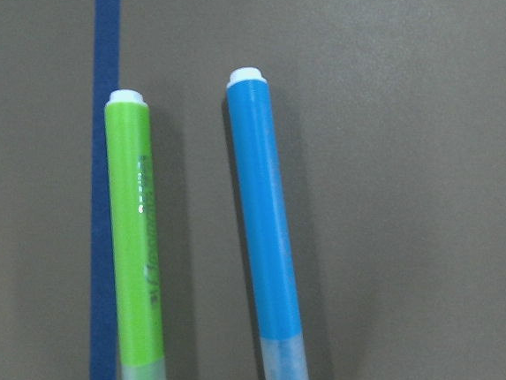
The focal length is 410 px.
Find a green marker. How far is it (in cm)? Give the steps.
Position in the image: (127, 115)
Edge pixels: (114, 252), (156, 249)
Apparent size = √((156 − 114)² + (252 − 249)²) = 42 px
Actual size ≈ 1.5 cm
Distance = focal length × actual size ÷ apparent size = 410 × 1.5 ÷ 42 = 14.6 cm
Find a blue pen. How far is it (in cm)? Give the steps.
Position in the image: (246, 88)
Edge pixels: (247, 243), (288, 237)
Apparent size = √((288 − 247)² + (243 − 237)²) = 41 px
Actual size ≈ 1.4 cm
Distance = focal length × actual size ÷ apparent size = 410 × 1.4 ÷ 41 = 14.0 cm
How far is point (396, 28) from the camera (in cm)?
16.3
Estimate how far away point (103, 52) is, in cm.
16.2
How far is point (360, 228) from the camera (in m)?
0.158
